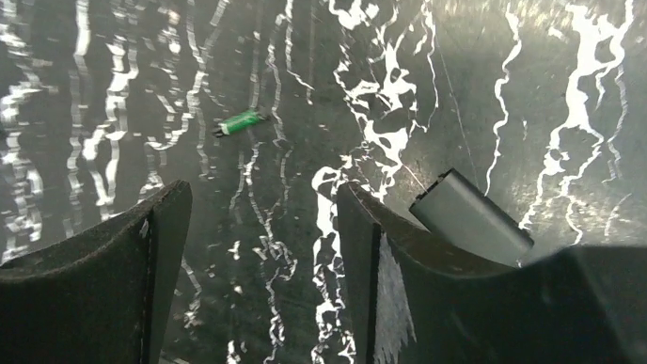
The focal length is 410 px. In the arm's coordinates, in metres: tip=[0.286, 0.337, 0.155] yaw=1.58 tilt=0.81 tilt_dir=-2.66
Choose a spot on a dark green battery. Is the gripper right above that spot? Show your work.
Dark green battery: at (233, 124)
Going straight down, the gripper lands at: (354, 137)
Offset right in the picture ~ -0.087 m
Offset up in the picture ~ 0.005 m
Picture right, in the arm's axes = (cos(yaw), sin(yaw)) = (cos(1.58), sin(1.58)) = (-0.009, 1.000)
Picture up, in the arm's axes = (-sin(yaw), cos(yaw)) = (-1.000, -0.009)
Move = offset right * picture right + offset up * picture up = -0.087 * (-0.009, 1.000) + 0.005 * (-1.000, -0.009) = (-0.004, -0.087) m
Target = tip + move = (0.286, 0.337) + (-0.004, -0.087) = (0.282, 0.250) m
Distance to move = sqrt((-0.004)**2 + (-0.087)**2) = 0.087 m
Lined up (within 0.02 m)? 0.087 >= 0.02, so no
